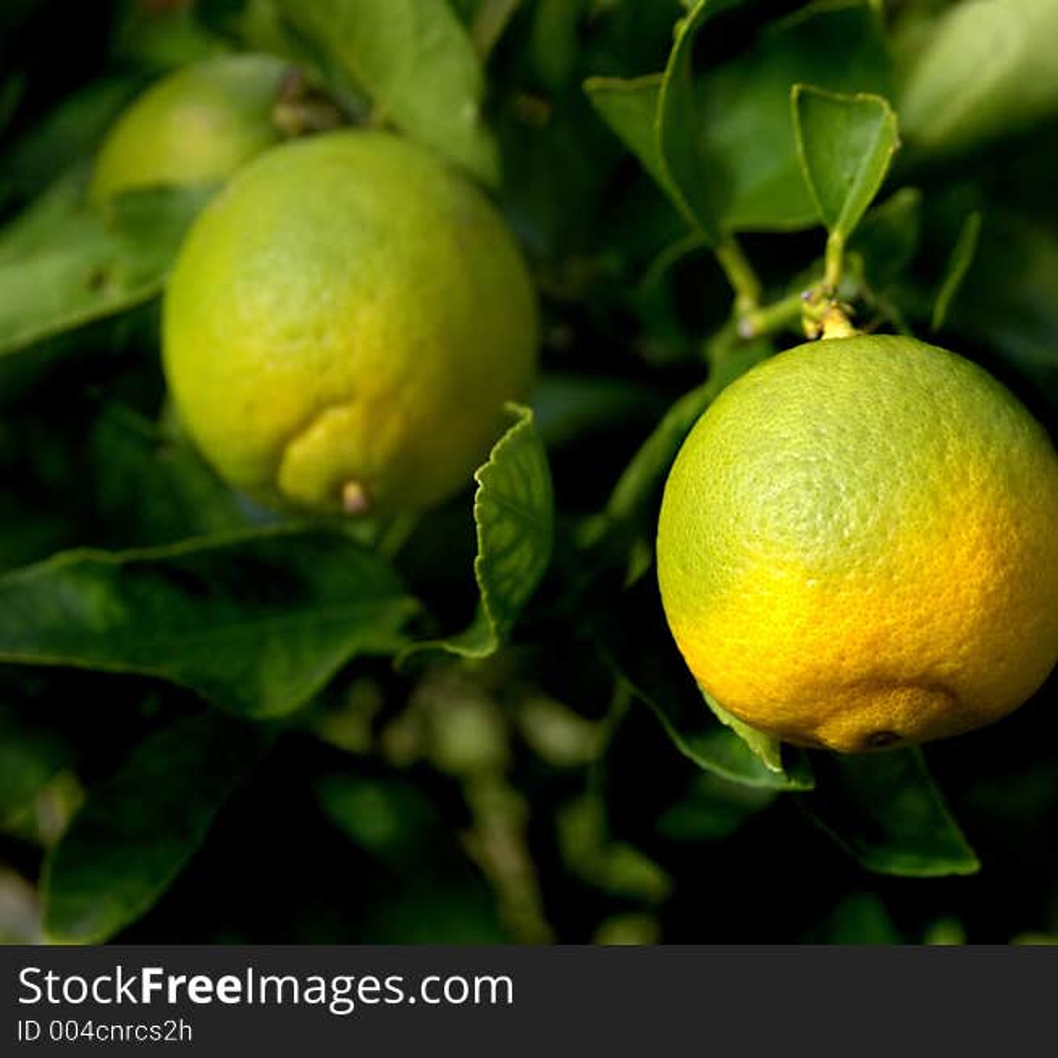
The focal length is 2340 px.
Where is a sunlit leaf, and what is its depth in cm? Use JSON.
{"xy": [509, 533], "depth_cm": 39.8}
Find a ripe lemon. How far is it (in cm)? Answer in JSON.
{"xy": [869, 546], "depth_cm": 36.1}
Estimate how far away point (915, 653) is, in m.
0.36
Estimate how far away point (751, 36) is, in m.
0.48
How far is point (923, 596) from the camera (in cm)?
36.1
